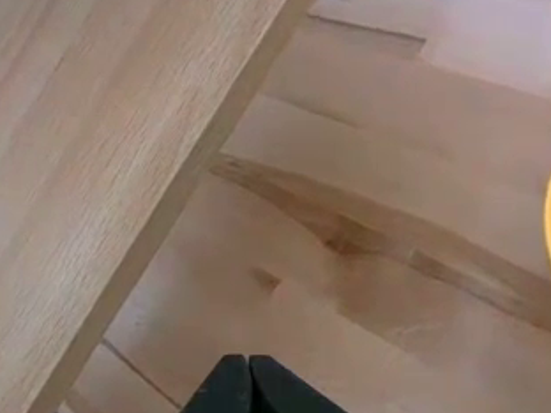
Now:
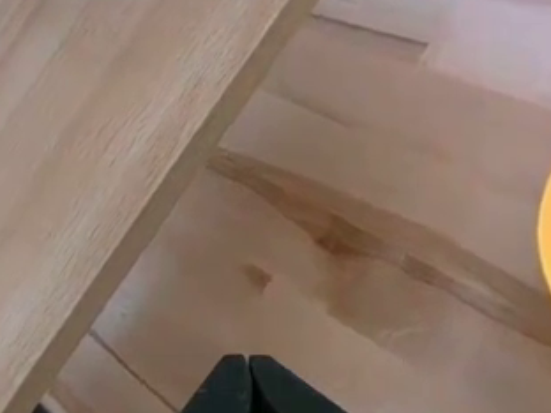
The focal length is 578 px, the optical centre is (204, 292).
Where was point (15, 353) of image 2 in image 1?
[28, 366]
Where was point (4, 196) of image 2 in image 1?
[12, 212]
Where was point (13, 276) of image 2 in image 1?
[23, 290]
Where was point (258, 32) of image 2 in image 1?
[253, 40]
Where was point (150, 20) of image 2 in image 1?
[147, 33]
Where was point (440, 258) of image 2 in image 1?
[448, 253]
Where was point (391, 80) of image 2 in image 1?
[390, 77]
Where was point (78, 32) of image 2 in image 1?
[77, 48]
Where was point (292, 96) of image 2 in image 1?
[293, 98]
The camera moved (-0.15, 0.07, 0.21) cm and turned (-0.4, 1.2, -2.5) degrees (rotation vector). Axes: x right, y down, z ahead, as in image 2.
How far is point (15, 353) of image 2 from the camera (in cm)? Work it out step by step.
In image 1: (28, 366)
Lens distortion: small
Corrected for the turn = (28, 366) rotated by (0.4, -1.2, 2.5) degrees = (12, 354)
Parallax in x = 12 - 15 = -3 px, too small to triangulate
Depth: about 16.8 cm
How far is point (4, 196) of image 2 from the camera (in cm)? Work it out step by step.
In image 1: (12, 212)
Lens distortion: small
Corrected for the turn = (12, 212) rotated by (0.4, -1.2, 2.5) degrees = (2, 199)
Parallax in y = 199 - 196 = 3 px, too small to triangulate
Depth: about 19.0 cm
